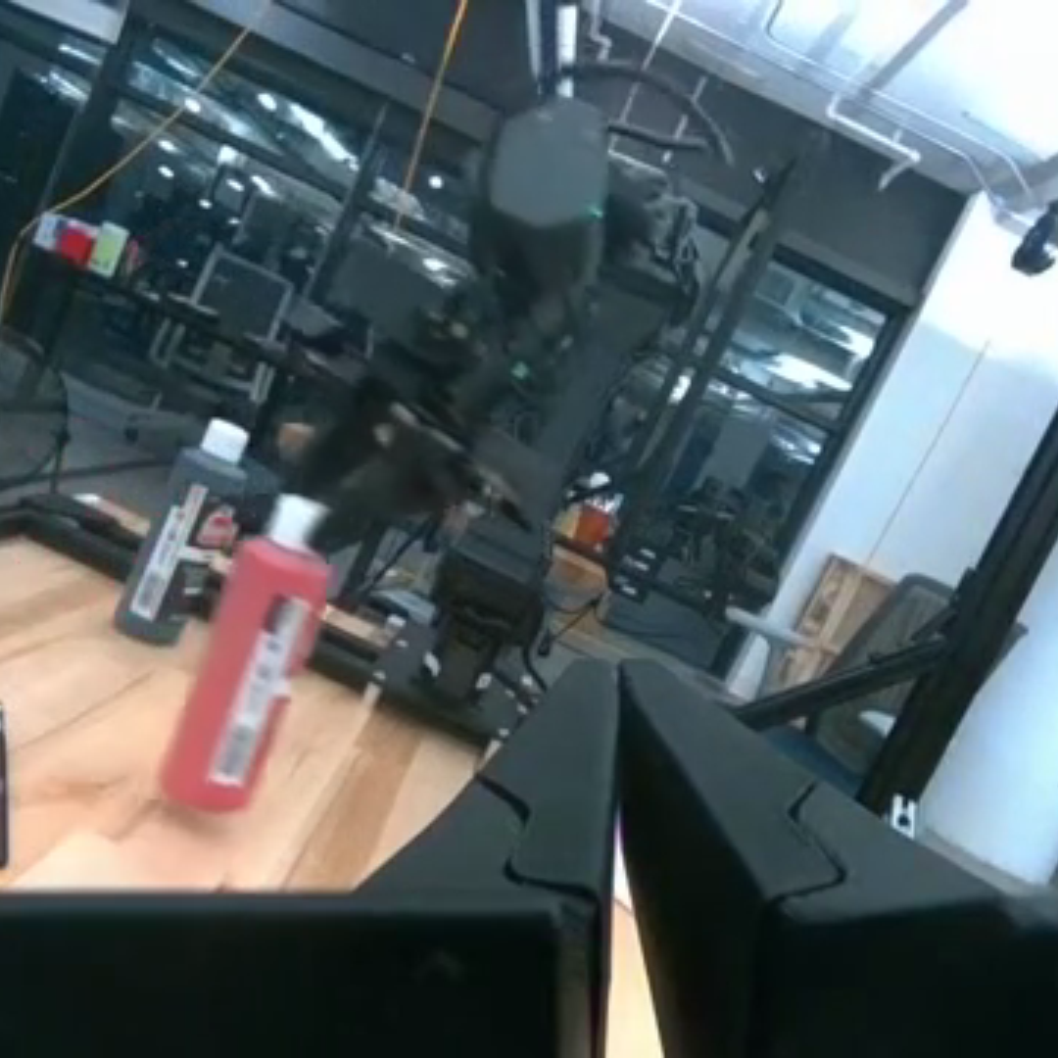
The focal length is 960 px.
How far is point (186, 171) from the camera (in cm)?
418.9
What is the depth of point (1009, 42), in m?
3.306
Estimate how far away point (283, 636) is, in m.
0.466
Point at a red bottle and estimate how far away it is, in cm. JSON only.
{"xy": [265, 618], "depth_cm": 46.2}
